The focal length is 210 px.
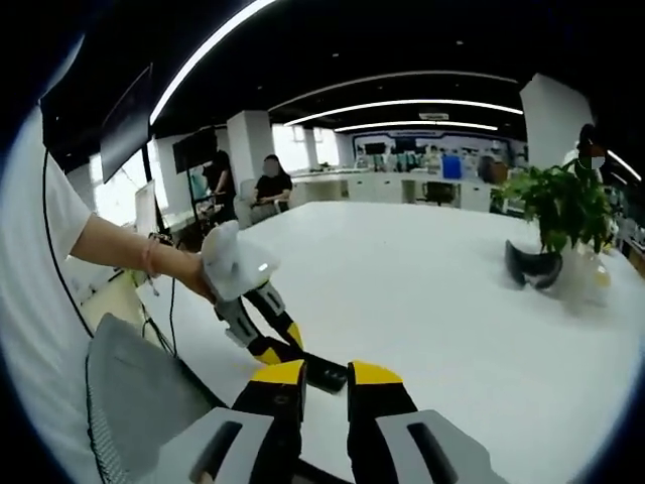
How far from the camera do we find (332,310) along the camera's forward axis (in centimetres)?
38.4

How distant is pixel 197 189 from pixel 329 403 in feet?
6.65

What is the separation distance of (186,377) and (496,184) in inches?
130.32

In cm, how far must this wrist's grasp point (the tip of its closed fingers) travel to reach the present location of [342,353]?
18.2

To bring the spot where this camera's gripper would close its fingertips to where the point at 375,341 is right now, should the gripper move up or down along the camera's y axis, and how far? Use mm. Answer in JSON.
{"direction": "down", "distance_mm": 72}

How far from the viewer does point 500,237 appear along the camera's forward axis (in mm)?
563

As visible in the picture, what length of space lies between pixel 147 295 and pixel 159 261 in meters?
0.47

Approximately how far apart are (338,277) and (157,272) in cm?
36.7

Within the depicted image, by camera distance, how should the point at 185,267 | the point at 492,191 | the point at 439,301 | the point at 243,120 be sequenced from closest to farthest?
1. the point at 185,267
2. the point at 439,301
3. the point at 492,191
4. the point at 243,120

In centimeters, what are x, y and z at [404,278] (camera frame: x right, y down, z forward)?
(17.7, 4.6, 44.2)

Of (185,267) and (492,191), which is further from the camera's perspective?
(492,191)

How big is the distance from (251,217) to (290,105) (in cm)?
307.9

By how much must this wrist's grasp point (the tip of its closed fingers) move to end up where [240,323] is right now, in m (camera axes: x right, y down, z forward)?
(-0.112, 0.023, 0.105)

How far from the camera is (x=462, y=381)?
19.9 centimetres

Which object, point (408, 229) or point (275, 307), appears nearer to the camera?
point (275, 307)

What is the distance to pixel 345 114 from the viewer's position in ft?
14.30

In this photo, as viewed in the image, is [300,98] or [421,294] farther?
[300,98]

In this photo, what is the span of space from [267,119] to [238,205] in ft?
8.03

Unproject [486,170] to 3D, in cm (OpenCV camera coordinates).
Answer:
(237.0, -127.4, 223.5)

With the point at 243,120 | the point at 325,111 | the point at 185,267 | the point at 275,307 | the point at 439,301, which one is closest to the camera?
the point at 185,267

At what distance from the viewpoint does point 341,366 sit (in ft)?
0.80

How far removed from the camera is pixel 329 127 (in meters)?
4.84

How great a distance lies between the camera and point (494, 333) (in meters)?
0.25

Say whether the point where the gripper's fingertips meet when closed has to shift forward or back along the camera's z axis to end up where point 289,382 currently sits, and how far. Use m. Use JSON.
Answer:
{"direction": "back", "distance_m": 0.048}

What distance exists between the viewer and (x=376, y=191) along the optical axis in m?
2.67

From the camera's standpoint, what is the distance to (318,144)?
4.77m

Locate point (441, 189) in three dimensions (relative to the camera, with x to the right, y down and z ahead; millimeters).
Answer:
(2079, -1217, 3194)
